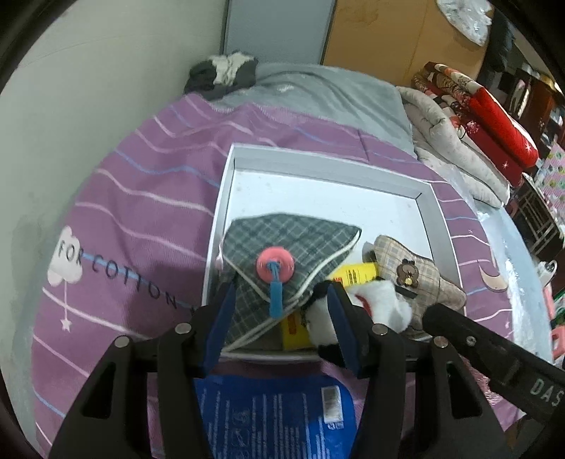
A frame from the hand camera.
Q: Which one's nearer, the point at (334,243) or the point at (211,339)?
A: point at (211,339)
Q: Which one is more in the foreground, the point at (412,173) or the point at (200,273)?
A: point at (200,273)
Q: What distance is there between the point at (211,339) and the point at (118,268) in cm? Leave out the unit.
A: 10.8
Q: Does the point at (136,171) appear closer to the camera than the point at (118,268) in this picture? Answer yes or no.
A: no
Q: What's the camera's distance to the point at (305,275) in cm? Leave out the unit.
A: 13.6
